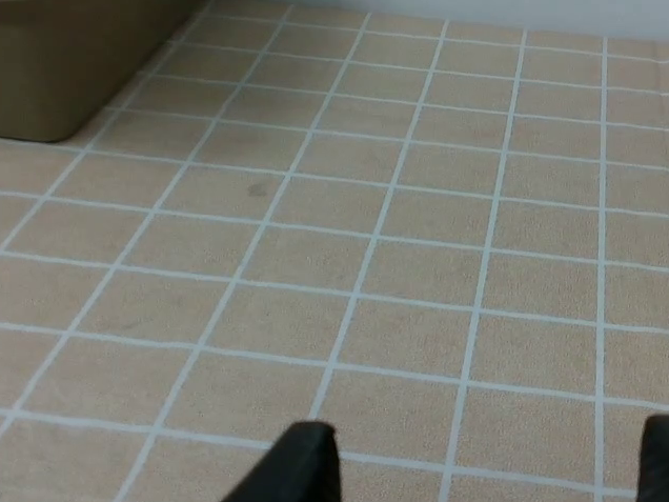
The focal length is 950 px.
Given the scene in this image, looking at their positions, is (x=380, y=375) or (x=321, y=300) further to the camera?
(x=321, y=300)

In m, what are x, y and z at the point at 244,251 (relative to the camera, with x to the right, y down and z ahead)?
(-0.036, 0.000, 0.395)

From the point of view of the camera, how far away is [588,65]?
1.717 feet

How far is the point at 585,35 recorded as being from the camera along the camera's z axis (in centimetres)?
55.7

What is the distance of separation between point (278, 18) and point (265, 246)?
0.729 ft

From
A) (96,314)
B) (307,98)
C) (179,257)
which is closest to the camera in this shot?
(96,314)

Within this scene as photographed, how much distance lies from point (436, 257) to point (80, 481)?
160 millimetres

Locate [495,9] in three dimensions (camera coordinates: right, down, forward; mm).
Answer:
(97, -145, 566)

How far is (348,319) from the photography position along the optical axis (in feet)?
1.181

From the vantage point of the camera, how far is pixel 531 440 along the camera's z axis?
0.309 m

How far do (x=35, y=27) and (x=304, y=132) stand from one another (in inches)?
4.99

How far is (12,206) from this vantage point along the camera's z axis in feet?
1.391

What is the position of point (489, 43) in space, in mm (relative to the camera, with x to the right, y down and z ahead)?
(90, -121, 546)

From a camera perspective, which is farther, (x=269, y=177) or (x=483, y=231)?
(x=269, y=177)

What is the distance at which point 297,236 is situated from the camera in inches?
15.84

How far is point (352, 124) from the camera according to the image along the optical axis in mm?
474

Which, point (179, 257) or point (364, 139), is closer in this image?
point (179, 257)

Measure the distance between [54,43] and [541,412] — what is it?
0.254 metres

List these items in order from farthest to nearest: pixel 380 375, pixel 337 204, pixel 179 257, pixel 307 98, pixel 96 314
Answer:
pixel 307 98
pixel 337 204
pixel 179 257
pixel 96 314
pixel 380 375

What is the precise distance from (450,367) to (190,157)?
0.584ft

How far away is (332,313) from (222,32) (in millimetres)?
254

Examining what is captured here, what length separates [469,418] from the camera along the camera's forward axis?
318mm

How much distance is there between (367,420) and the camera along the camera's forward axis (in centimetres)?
32.0
